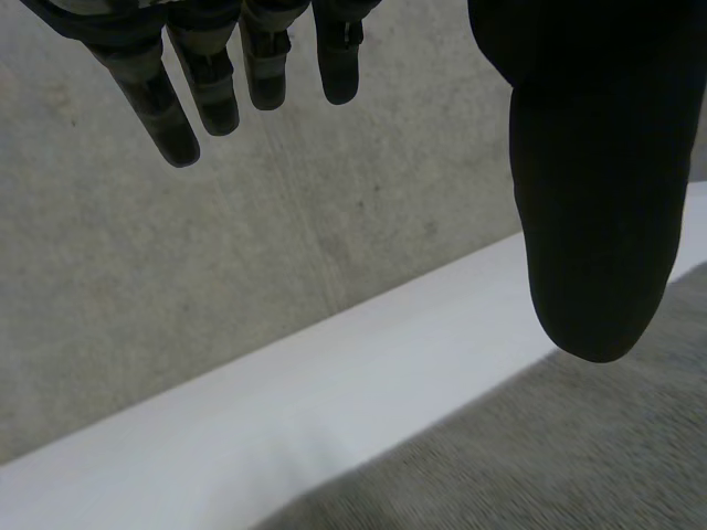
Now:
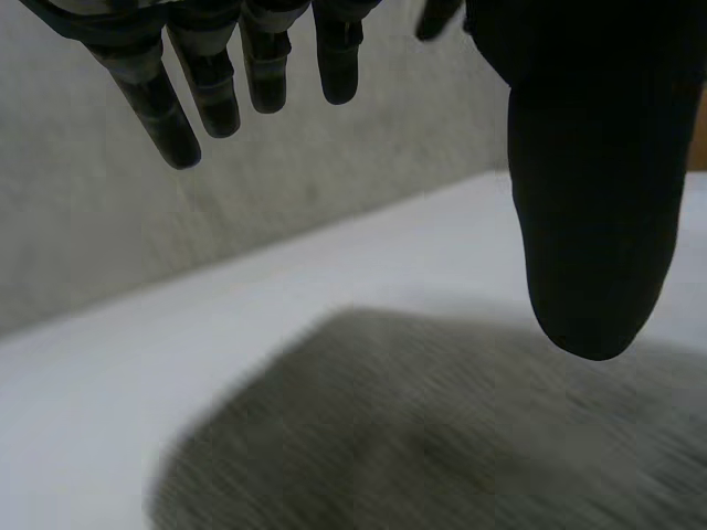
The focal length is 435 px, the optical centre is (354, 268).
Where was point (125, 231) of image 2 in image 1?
[265, 281]
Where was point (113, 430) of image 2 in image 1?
[314, 475]
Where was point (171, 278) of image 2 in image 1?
[308, 325]
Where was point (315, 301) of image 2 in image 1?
[476, 334]
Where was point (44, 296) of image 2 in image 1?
[199, 349]
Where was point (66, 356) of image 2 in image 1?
[233, 404]
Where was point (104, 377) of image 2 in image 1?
[280, 423]
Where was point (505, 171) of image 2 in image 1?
hidden
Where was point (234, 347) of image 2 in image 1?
[408, 385]
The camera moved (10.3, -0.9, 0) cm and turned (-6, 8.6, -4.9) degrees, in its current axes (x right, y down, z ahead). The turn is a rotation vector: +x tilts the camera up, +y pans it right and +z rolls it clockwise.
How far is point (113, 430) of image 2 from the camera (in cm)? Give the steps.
Same point in image 1: (314, 475)
Lens distortion: small
With the camera's turn undone = (314, 475) rotated by (6, -8.6, 4.9) degrees = (234, 420)
Parallax in x = 234 - 113 = 121 px
Pixels from centre = 234 - 354 = -120 px
Depth = (focal length · move right - pixels from centre · move ahead) / parallax = (435 · 10.3 - (-120) · 0) / 121 = (4480.5 - 0) / 121 = 4480.5 / 121 = 37.0 cm
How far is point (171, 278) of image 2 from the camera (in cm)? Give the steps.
Same point in image 1: (308, 325)
Lens distortion: small
With the camera's turn undone = (308, 325) rotated by (6, -8.6, 4.9) degrees = (238, 273)
Parallax in x = 238 - 171 = 67 px
Pixels from centre = 238 - 354 = -116 px
Depth = (focal length · move right - pixels from centre · move ahead) / parallax = (435 · 10.3 - (-116) · 0) / 67 = (4480.5 - 0) / 67 = 4480.5 / 67 = 66.9 cm
